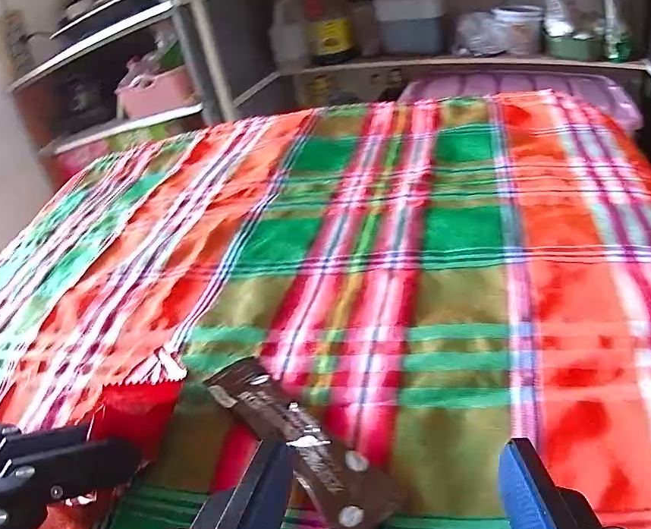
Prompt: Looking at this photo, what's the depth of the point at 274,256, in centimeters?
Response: That's 26.8 cm.

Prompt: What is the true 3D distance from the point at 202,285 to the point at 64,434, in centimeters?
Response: approx 12.3 cm

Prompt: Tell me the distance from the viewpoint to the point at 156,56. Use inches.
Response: It's about 41.4 in away.

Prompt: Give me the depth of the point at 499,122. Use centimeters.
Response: It's roughly 35.0 cm from the lens.

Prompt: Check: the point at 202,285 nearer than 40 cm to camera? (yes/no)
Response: Yes

